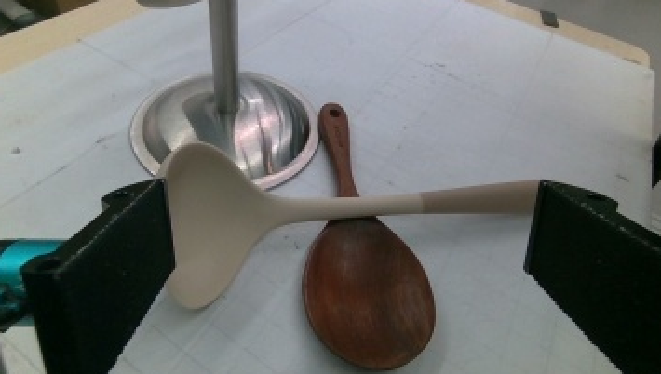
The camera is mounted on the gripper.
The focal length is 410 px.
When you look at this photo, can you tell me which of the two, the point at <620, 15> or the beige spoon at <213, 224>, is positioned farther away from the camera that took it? The point at <620, 15>
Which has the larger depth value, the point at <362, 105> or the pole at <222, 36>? The point at <362, 105>
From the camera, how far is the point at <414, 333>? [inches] About 8.7 in
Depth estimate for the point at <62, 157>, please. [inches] About 10.9 in
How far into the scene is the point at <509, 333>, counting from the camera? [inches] About 9.6 in
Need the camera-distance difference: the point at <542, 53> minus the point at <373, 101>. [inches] About 4.4 in
